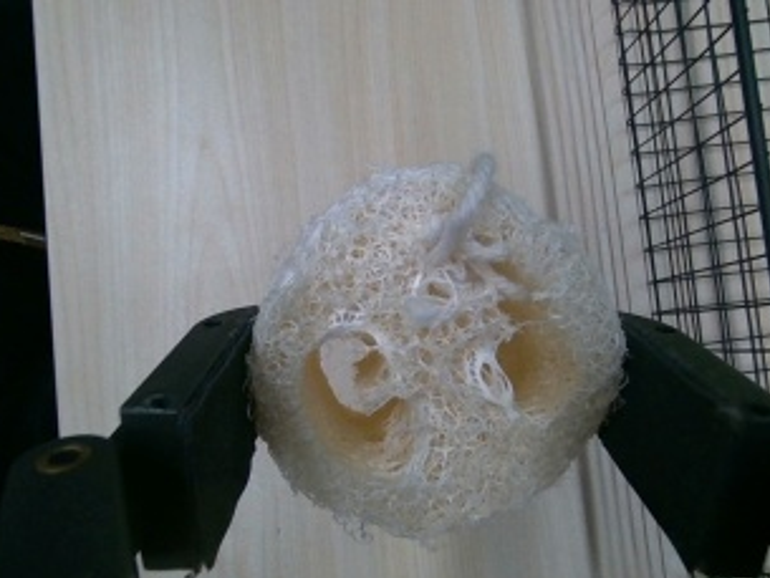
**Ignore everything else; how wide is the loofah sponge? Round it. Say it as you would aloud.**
five centimetres

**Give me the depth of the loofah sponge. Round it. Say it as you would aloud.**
seven centimetres

